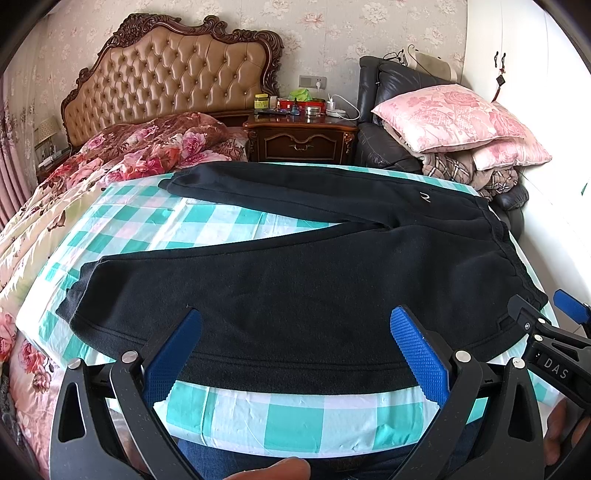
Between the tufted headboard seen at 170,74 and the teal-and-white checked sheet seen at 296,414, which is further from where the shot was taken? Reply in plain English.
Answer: Looking at the teal-and-white checked sheet seen at 296,414 and the tufted headboard seen at 170,74, the one further back is the tufted headboard.
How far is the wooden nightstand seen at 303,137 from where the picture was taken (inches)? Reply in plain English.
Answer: The wooden nightstand seen at 303,137 is at a depth of 41.5 inches.
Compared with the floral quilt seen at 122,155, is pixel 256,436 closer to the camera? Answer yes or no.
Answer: Yes.
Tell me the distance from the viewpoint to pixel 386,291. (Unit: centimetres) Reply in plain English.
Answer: In this image, the depth of pixel 386,291 is roughly 29.3 centimetres.
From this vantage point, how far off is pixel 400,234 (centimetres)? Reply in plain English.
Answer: Seen from the camera, pixel 400,234 lies at a depth of 35.5 centimetres.
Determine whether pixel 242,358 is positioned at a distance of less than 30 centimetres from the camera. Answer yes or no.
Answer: Yes.
